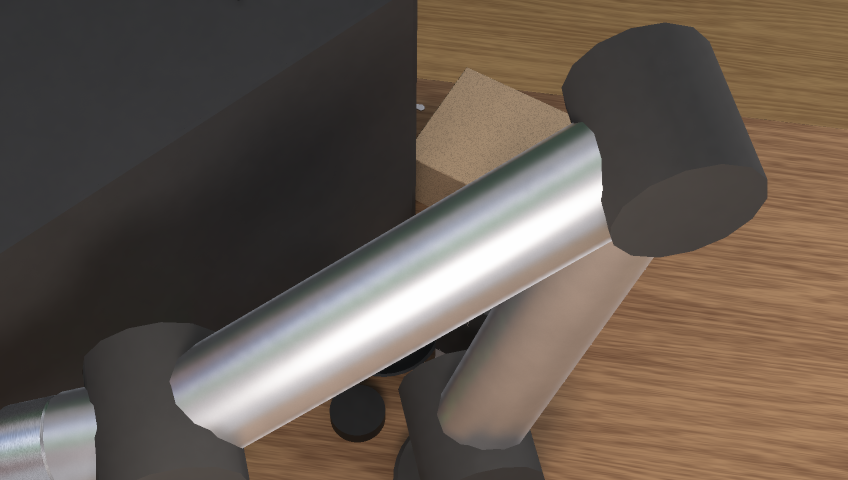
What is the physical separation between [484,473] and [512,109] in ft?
1.425

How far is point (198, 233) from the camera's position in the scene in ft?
3.992

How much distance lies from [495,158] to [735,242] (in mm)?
254

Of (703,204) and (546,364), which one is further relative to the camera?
(546,364)

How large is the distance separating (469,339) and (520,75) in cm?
122.0

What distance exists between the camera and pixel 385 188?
139.1 cm

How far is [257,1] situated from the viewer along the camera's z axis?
117.3 cm

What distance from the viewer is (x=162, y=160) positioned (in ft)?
3.641

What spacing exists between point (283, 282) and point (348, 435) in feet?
0.501

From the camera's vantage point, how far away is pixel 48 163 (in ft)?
3.581

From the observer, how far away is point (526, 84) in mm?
2446

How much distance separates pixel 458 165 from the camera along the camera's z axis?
4.711 feet

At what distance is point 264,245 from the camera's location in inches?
51.45

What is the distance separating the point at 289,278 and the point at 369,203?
0.101m

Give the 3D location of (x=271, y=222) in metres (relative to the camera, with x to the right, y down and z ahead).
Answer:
(-0.131, -0.015, 1.287)

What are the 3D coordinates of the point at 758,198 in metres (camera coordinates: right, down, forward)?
(0.200, -0.025, 0.897)

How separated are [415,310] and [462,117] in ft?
1.848

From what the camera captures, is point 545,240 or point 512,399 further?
point 512,399

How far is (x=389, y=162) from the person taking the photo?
53.58 inches

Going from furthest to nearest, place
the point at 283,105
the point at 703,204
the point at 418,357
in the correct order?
the point at 418,357 > the point at 283,105 > the point at 703,204

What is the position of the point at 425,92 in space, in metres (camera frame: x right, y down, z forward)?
(0.002, -0.154, 1.570)

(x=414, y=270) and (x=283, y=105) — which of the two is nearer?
(x=414, y=270)

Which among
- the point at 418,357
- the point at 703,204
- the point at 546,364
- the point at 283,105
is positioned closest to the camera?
the point at 703,204
